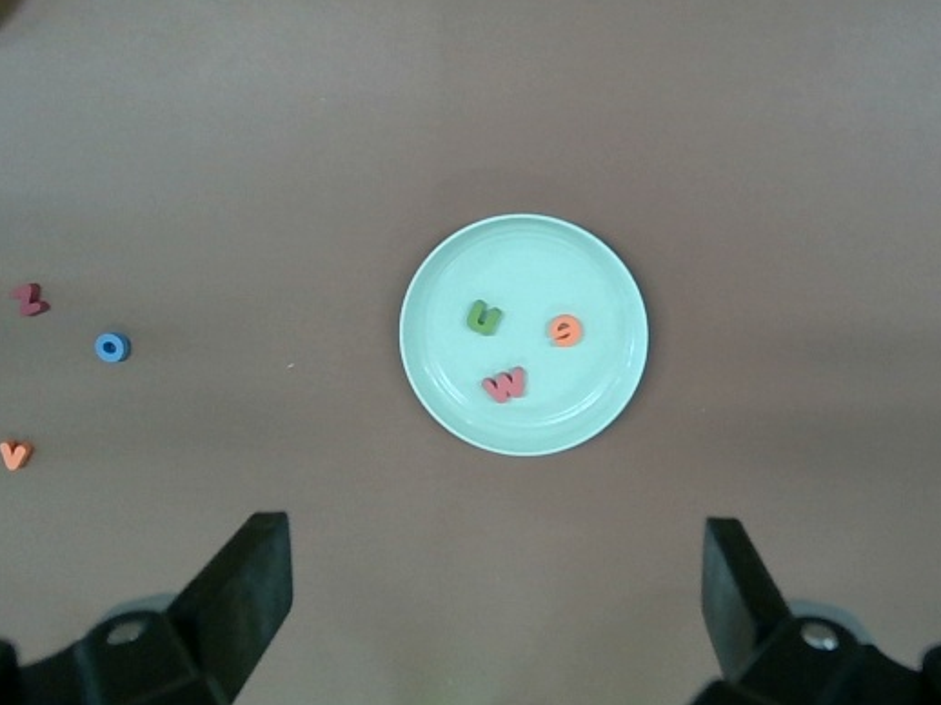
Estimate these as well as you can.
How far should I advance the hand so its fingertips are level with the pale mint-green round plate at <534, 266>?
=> around 16.1 inches
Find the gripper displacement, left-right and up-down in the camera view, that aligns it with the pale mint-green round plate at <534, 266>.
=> 0.1 inches right / 0.8 inches up
